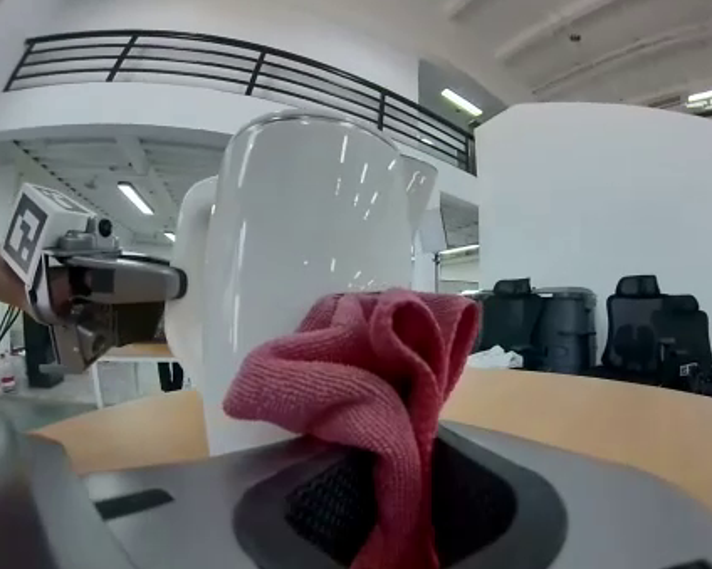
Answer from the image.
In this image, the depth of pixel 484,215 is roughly 317 cm.
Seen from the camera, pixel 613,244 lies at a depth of 166 cm.
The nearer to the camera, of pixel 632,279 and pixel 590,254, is pixel 632,279.
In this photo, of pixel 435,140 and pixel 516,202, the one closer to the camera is pixel 516,202.
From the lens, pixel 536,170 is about 244 cm away.
